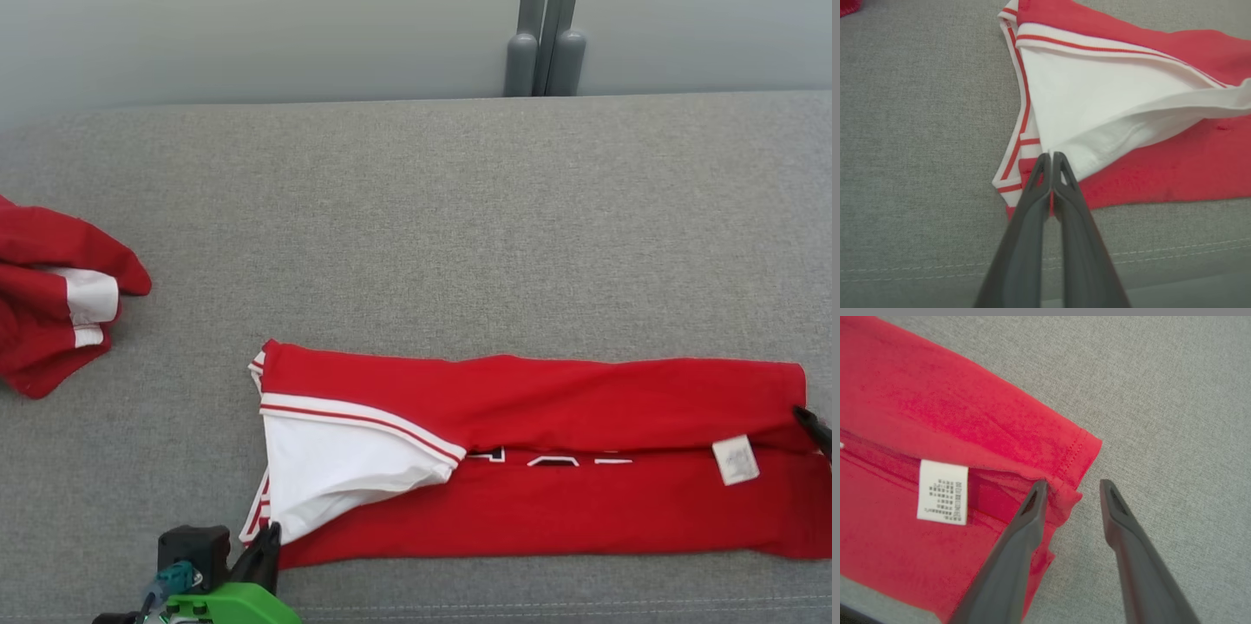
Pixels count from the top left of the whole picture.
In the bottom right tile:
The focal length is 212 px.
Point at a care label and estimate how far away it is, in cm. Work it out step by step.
Location: (942, 491)
Endpoints: (941, 522), (945, 463)
Apparent size = sqrt((945 - 941)^2 + (522 - 463)^2) = 59 px
Actual size: about 3.6 cm
Distance from the camera = focal length * actual size / apparent size = 212 * 3.6 / 59 = 12.9 cm
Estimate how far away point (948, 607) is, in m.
0.12
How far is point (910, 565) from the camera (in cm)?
12.4
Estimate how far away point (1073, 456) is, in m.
0.14
